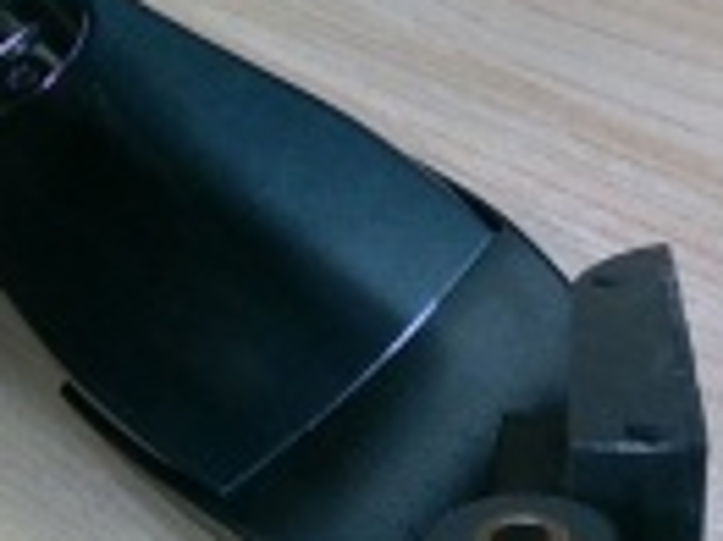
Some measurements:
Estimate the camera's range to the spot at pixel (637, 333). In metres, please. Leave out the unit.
0.081
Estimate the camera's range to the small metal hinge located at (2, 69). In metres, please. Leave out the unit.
0.181
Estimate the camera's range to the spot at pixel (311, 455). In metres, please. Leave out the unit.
0.132
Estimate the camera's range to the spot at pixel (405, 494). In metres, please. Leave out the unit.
0.125
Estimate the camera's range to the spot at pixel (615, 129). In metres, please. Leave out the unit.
0.163
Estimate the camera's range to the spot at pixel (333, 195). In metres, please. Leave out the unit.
0.151
